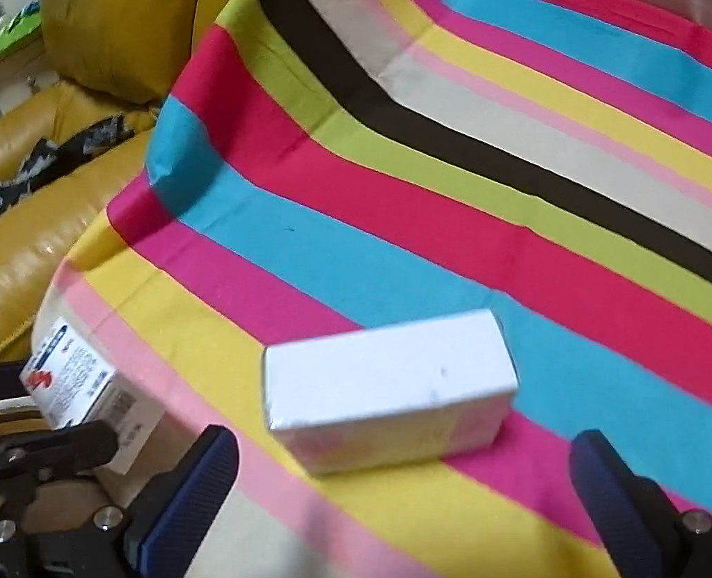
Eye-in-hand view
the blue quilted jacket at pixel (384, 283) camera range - not found
